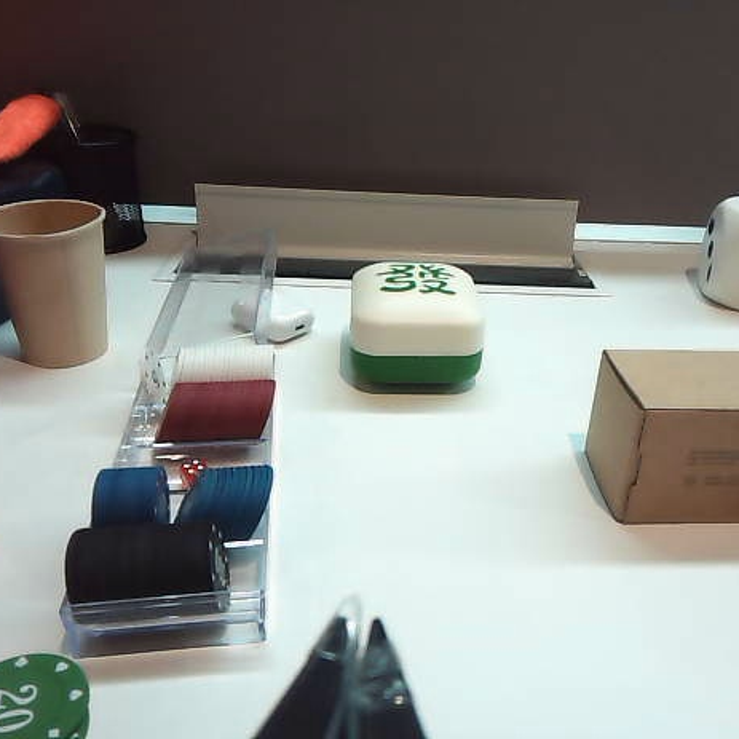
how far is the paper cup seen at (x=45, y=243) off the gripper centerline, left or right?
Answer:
left 22.0 cm
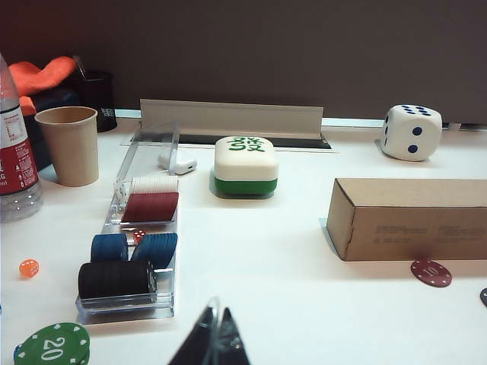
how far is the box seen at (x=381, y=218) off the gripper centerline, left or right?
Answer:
right 13.8 cm
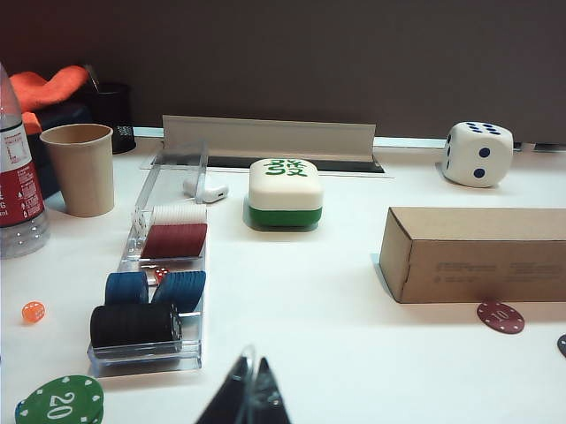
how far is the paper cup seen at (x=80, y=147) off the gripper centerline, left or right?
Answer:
left 22.0 cm
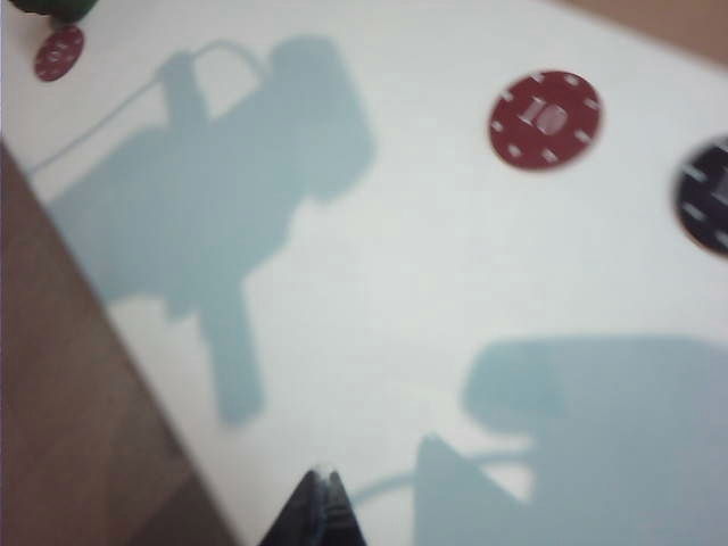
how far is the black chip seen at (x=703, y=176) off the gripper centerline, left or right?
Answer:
right 11.0 cm
